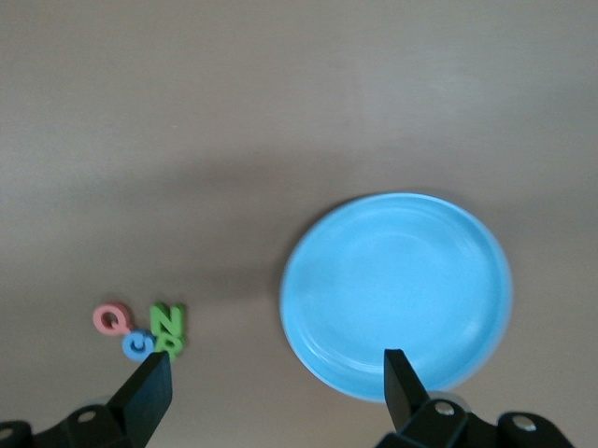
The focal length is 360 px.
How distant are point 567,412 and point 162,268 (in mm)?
425

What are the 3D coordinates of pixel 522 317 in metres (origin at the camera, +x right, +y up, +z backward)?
(0.210, -0.088, -0.339)

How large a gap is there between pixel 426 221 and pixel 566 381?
22.1 centimetres

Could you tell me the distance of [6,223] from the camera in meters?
0.34

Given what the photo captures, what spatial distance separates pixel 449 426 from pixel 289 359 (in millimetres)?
277

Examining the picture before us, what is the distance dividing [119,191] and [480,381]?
1.282ft

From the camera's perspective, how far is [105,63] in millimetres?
301

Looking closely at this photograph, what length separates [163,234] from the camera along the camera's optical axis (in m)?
0.33

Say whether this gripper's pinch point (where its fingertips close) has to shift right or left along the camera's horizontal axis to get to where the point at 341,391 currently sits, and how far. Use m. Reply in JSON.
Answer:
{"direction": "right", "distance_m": 0.048}

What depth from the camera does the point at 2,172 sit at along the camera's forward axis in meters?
0.33

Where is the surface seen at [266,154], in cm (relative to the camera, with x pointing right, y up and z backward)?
(-3.0, 6.2, -31.3)

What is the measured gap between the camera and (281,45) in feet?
0.96

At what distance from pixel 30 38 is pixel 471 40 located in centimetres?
36.2

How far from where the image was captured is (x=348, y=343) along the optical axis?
34.4 cm

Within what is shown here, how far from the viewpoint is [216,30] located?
292mm

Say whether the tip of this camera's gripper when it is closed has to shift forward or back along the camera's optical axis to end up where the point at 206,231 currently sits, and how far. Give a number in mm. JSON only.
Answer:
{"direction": "forward", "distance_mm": 167}

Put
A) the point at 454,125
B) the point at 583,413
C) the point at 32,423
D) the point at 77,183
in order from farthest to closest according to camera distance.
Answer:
the point at 32,423
the point at 583,413
the point at 77,183
the point at 454,125

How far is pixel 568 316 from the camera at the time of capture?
0.34 metres

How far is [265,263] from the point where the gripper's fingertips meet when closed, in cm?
17.5

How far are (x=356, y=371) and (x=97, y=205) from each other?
28.7cm

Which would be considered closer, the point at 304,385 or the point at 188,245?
the point at 188,245

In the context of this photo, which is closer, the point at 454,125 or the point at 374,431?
the point at 454,125

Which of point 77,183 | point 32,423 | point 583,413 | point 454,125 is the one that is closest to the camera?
point 454,125

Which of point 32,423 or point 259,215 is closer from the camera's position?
point 259,215

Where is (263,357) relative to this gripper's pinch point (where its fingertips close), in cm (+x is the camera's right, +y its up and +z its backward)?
(-2.7, -7.2, -19.4)

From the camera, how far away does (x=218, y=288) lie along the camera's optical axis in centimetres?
34.3

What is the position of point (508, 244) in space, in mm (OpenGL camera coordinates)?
(187, -17, -324)
